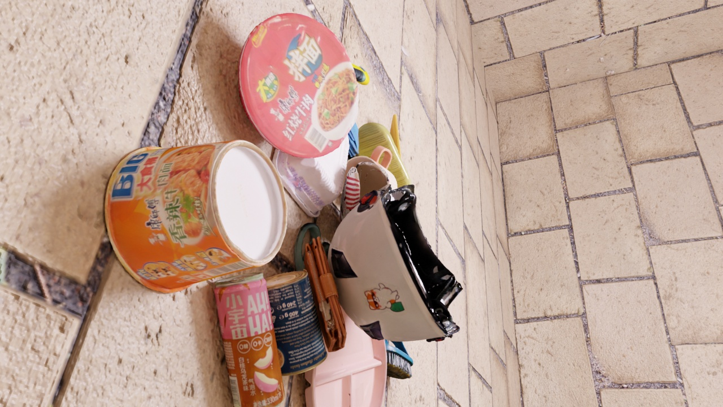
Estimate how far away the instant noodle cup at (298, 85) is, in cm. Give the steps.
Edge pixels: (298, 13), (298, 157)
Physical size ≈ 19.7 cm
Size in pixels = 157 − 13 = 144 px
Focal length ≈ 520 px
Depth = focal length × physical size ÷ size in pixels = 520 × 19.7 ÷ 144 = 71.1 cm
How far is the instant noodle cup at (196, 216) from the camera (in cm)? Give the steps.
Edge pixels: (104, 216), (287, 216)
Physical size ≈ 18.0 cm
Size in pixels = 287 − 104 = 183 px
Depth = focal length × physical size ÷ size in pixels = 520 × 18.0 ÷ 183 = 51.1 cm
